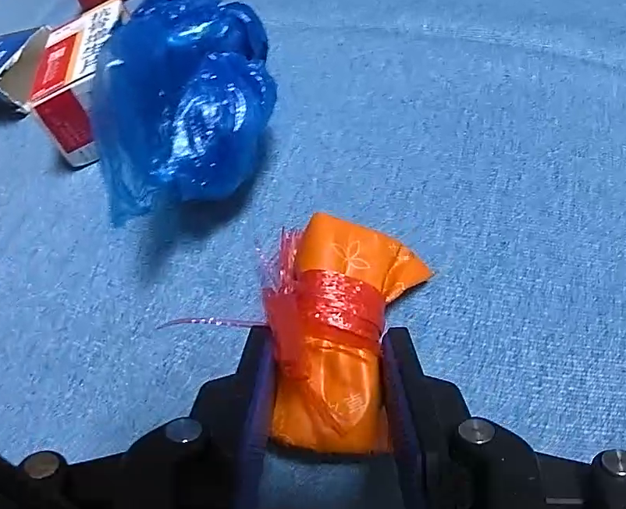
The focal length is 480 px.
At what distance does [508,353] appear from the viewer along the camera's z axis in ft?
0.44

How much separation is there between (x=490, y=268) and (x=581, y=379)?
47mm

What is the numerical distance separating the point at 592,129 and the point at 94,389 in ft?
0.71

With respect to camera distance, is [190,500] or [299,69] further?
[299,69]

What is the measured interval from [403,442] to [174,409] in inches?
3.57

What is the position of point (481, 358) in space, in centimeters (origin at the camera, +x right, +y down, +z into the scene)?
(5.0, 3.2, 13.5)

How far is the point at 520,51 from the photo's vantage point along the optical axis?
7.89 inches

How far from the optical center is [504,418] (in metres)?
0.12

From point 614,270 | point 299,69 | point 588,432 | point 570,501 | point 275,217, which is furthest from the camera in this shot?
point 299,69

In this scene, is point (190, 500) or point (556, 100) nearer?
point (190, 500)

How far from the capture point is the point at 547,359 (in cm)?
13.0

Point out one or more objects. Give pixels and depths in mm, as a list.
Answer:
- crumpled blue plastic bag [188, 100]: 148 mm
- round blue tablecloth [512, 100]: 185 mm

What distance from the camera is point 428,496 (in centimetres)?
6.7

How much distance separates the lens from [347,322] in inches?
4.72

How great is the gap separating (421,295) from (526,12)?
0.18m

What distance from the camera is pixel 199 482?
7.0 cm

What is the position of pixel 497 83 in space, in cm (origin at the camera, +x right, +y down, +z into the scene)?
(8.2, -7.5, 19.2)

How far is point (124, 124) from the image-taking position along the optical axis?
13.7 centimetres
